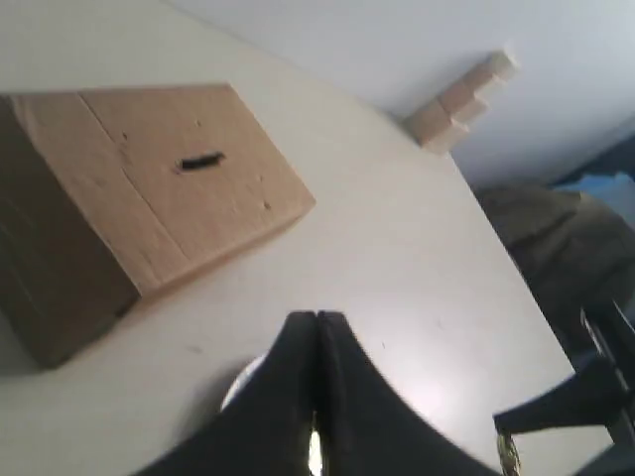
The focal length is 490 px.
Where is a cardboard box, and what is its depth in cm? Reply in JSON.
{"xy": [109, 220], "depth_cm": 24.9}
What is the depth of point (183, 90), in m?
0.360
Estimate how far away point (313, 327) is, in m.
0.105
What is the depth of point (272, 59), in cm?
75.8
